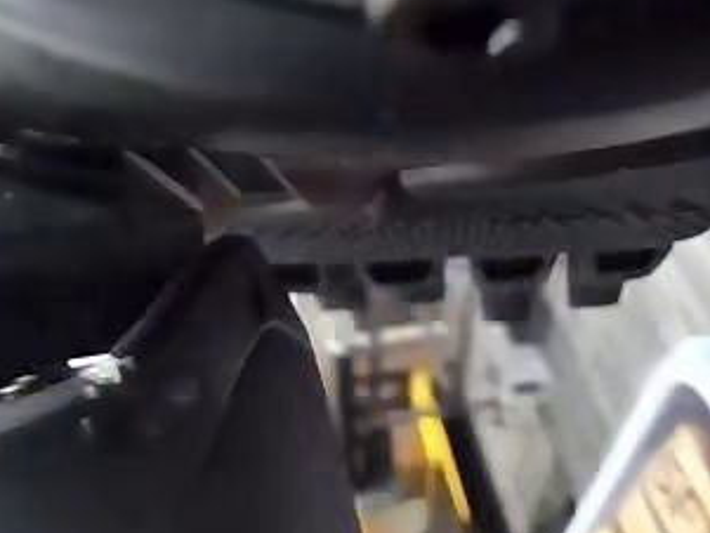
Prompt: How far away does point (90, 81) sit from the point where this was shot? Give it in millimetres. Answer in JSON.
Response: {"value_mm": 57}

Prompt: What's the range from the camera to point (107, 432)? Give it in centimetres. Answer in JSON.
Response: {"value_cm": 5.3}

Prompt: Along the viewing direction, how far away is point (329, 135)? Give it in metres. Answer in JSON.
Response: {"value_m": 0.061}

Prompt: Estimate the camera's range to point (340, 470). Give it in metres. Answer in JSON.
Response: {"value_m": 0.078}

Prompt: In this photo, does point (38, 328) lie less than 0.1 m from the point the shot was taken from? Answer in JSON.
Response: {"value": true}

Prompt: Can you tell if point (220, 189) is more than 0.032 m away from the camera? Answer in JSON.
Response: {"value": true}

